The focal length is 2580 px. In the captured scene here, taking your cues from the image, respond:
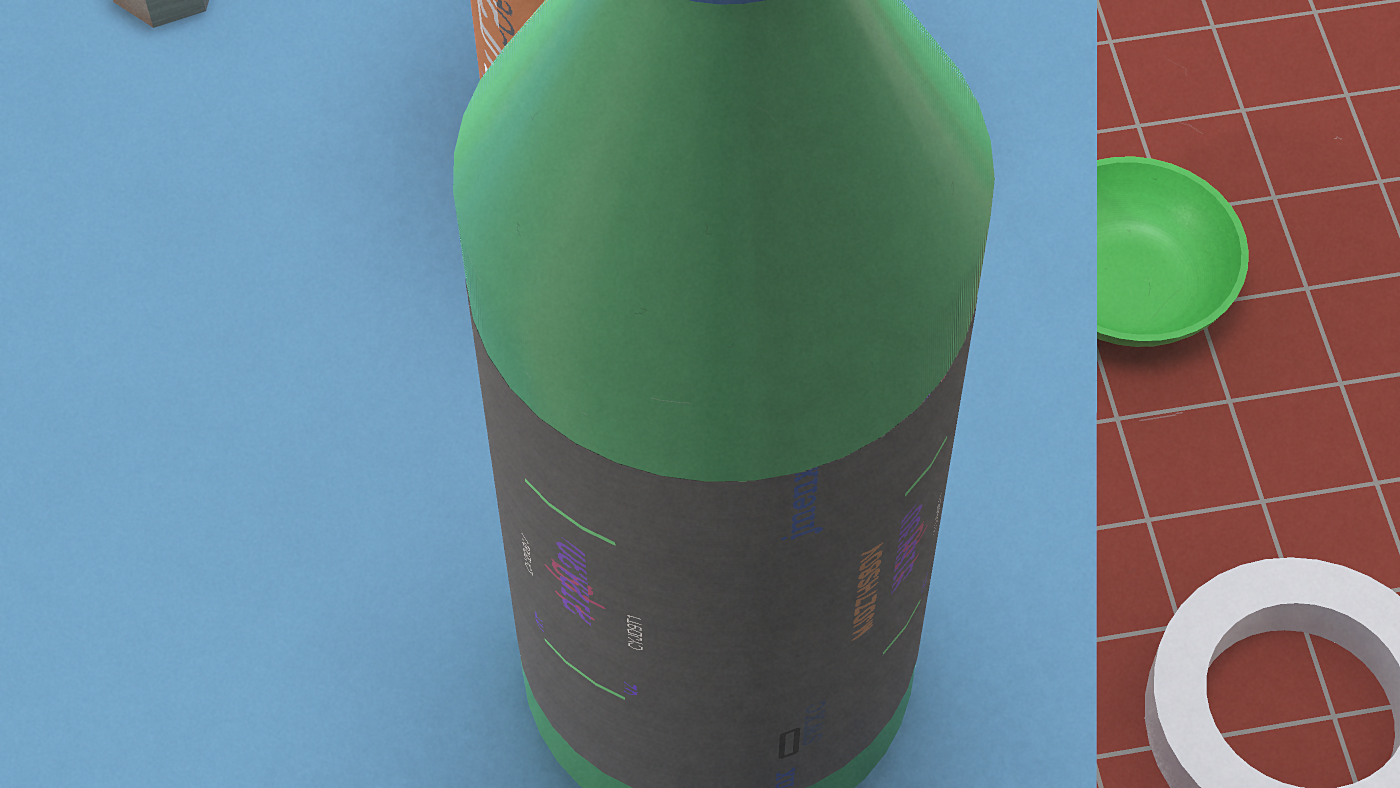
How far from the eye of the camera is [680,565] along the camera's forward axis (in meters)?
0.35

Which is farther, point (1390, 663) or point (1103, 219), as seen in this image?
point (1103, 219)

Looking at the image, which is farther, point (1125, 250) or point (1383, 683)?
point (1125, 250)

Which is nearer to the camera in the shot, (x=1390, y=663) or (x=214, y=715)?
(x=214, y=715)

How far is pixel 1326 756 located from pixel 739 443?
715 millimetres

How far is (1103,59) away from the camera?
1.15m

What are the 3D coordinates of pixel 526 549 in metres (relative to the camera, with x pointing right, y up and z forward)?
(-0.025, -0.023, 0.374)

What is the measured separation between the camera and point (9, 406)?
476 millimetres

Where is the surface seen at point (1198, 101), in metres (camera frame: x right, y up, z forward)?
(0.221, 0.129, 1.140)

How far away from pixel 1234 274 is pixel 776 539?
75.7cm

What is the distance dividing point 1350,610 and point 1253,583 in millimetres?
38

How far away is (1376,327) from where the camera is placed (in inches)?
42.48

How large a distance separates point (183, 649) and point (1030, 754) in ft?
0.49

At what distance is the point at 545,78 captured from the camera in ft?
0.99

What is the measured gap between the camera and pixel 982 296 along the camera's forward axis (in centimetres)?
48.8

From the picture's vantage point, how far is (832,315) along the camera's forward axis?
0.30m

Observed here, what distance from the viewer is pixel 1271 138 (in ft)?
3.71

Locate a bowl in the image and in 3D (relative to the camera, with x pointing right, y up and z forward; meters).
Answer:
[1163, 252], at (0.197, 0.060, 1.094)
